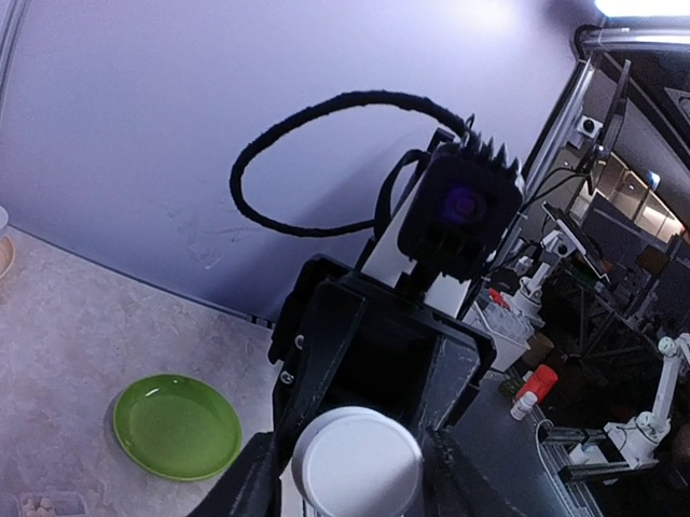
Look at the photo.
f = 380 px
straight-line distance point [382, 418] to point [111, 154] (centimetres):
67.7
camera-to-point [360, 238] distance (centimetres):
68.8
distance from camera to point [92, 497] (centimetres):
25.7
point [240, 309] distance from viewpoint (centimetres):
72.5
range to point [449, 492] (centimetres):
6.9
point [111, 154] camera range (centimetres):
56.7
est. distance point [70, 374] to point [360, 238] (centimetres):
51.6
